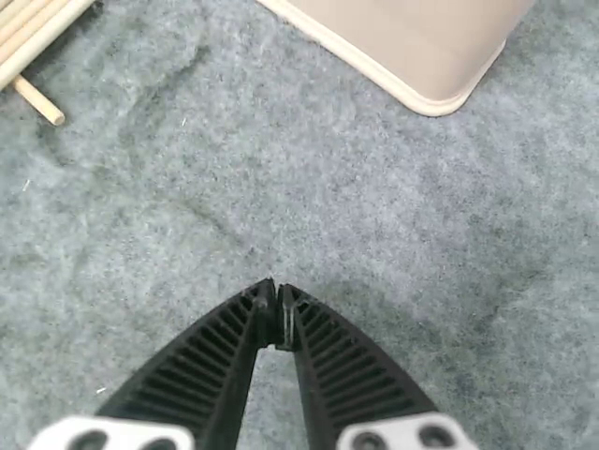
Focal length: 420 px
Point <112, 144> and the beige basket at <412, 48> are 12.4cm apart.
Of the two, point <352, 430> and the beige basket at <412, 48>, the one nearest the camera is point <352, 430>.
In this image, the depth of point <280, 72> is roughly 18.6cm.
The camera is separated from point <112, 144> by 16.6cm.
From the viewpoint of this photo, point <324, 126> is 18.1cm away.
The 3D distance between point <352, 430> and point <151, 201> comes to 11.9cm.
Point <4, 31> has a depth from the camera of 16.4cm.
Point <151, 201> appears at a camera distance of 16.2cm.
